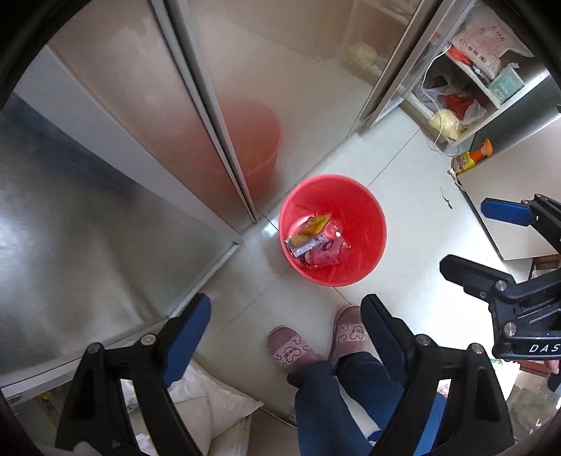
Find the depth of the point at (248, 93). About 14.9cm.
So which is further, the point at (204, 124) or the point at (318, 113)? The point at (318, 113).
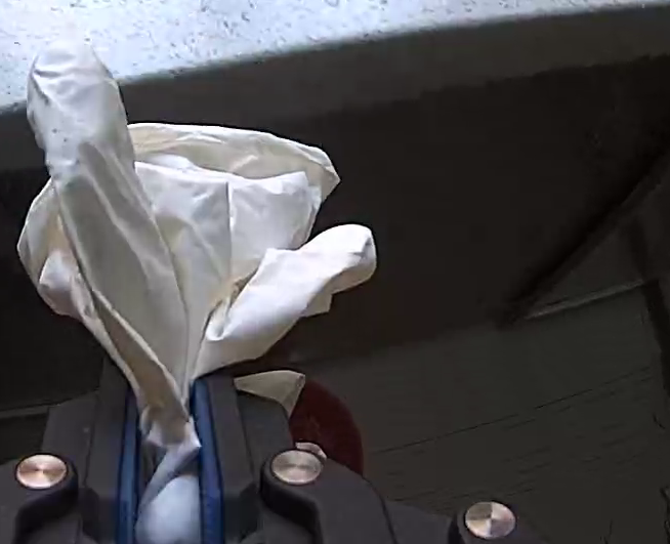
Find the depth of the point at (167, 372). About 9.2cm.
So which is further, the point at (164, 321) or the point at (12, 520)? The point at (164, 321).
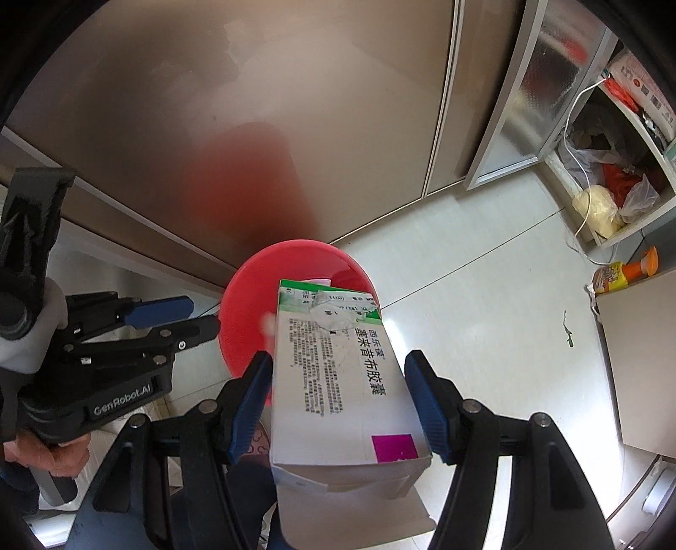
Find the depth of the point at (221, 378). About 55.8cm.
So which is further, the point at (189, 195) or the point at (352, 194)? The point at (352, 194).
